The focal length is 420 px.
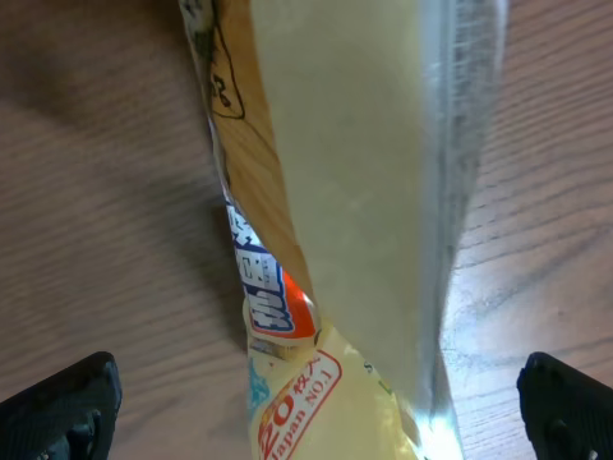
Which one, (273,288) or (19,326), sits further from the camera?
(19,326)

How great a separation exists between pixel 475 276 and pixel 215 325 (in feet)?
0.396

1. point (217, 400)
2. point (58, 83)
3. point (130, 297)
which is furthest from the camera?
point (217, 400)

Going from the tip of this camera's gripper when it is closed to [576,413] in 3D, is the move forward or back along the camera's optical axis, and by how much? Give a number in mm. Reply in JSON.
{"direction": "back", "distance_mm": 21}

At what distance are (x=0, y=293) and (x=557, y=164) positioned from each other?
0.234 meters

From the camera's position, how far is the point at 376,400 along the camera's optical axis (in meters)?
0.125

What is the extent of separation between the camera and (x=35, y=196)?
0.154 m

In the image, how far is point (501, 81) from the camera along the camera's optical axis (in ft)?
0.489

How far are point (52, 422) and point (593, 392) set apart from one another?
0.314 ft

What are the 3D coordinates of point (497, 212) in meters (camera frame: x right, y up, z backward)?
(0.081, 0.007, -0.174)

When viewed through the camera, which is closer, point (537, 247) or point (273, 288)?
point (273, 288)

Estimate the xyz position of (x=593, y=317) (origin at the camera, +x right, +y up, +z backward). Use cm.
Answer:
(14.7, -4.5, -20.7)

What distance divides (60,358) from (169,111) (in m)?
0.126

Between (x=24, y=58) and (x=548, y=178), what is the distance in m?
0.197

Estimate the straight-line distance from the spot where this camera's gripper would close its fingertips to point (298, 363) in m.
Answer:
0.049

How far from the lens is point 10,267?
0.544ft

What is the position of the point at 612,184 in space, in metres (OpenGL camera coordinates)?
(0.131, 0.019, -0.173)

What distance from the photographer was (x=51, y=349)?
0.608 ft

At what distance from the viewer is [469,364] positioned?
0.699ft

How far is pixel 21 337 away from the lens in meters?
0.181

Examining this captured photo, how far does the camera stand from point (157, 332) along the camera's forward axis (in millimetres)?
187

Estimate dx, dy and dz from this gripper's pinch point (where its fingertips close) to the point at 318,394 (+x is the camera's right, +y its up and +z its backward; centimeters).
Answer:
(0.3, -1.8, -3.6)

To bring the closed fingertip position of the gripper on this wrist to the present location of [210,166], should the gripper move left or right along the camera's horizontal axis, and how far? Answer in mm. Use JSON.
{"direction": "left", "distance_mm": 37}

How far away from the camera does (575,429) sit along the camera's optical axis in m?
0.075

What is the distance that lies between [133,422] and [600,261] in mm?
242

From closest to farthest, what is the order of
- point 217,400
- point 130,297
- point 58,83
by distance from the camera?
point 58,83, point 130,297, point 217,400

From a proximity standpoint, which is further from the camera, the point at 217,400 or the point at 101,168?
the point at 217,400
